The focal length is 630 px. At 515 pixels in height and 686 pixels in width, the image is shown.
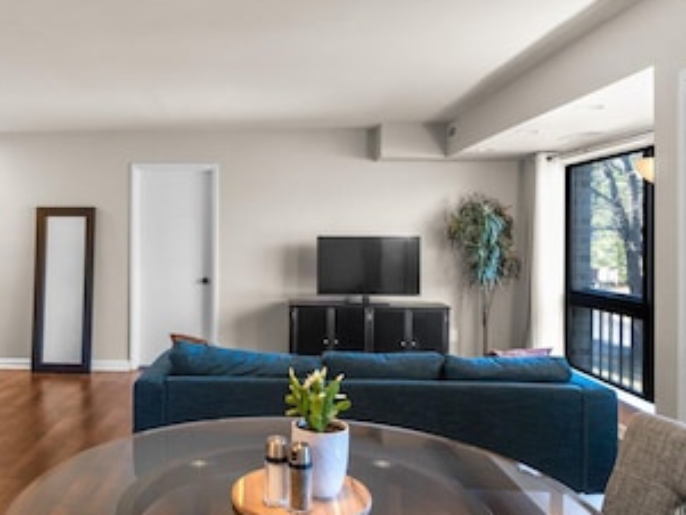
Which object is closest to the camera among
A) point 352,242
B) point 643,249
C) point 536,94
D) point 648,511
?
point 648,511

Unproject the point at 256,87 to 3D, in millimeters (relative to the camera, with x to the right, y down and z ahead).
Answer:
(-630, -1190, 4363)

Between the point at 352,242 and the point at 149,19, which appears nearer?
the point at 149,19

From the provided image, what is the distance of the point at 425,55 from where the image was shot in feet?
12.4

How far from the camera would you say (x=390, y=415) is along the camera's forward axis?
291cm

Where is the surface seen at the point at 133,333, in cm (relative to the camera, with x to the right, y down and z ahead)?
(-205, 74, 584)

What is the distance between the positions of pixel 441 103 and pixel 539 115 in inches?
44.7

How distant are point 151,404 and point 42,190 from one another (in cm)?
386

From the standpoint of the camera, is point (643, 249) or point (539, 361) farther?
point (643, 249)

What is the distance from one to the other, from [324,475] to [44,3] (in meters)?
2.40

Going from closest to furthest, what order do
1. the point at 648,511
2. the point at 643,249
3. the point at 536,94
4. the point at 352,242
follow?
1. the point at 648,511
2. the point at 536,94
3. the point at 643,249
4. the point at 352,242

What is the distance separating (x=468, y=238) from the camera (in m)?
6.19

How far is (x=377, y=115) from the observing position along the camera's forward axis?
552 centimetres

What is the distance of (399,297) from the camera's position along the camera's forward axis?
6.22 m

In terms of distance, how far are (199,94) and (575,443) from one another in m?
3.22

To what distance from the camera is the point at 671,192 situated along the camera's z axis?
2.78 metres

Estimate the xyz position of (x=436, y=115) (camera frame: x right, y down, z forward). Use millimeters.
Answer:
(740, -1222, 5628)

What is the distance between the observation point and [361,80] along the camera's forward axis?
4303 millimetres

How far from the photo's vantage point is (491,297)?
21.0 ft

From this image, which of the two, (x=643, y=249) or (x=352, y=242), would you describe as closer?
(x=643, y=249)

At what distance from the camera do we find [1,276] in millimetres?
5695

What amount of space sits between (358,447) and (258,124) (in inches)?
169

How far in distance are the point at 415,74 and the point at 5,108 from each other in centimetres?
315
